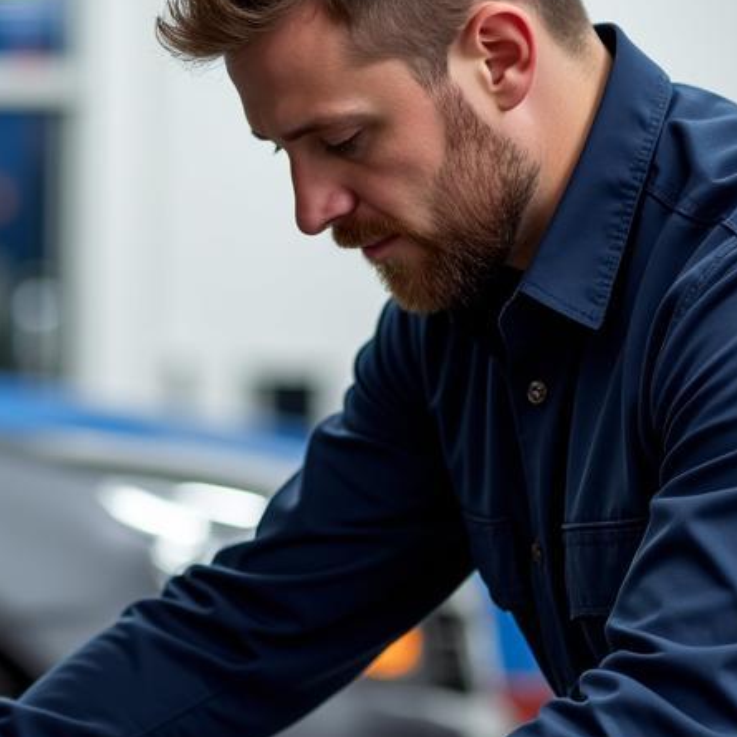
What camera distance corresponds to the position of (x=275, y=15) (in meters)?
1.57

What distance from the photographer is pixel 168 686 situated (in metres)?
1.89

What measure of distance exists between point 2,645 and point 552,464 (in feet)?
5.59

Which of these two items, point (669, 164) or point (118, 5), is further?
point (118, 5)

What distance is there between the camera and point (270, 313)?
9.26 m

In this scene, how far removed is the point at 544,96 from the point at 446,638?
87.1 inches

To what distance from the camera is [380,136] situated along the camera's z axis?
1586 millimetres

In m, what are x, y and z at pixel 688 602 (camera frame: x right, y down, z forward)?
(0.20, 0.15, 1.39)

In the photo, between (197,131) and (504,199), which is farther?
(197,131)

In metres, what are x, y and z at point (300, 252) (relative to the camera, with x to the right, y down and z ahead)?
(-0.28, -0.48, 9.19)

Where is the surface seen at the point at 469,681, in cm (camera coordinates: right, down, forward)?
(17, 53, 376)

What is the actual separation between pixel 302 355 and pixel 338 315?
8.8 inches

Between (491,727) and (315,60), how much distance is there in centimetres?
232

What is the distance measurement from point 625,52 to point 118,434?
3.01 m

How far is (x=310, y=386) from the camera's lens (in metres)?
9.23

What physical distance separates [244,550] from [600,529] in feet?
1.45

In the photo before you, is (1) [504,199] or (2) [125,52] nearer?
(1) [504,199]

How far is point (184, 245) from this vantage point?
9.31 metres

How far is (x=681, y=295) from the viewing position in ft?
5.08

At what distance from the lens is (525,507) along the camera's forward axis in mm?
1768

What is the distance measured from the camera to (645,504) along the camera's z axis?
1.60 meters

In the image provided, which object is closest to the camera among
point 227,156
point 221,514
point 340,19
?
point 340,19

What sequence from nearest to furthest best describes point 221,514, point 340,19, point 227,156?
point 340,19, point 221,514, point 227,156
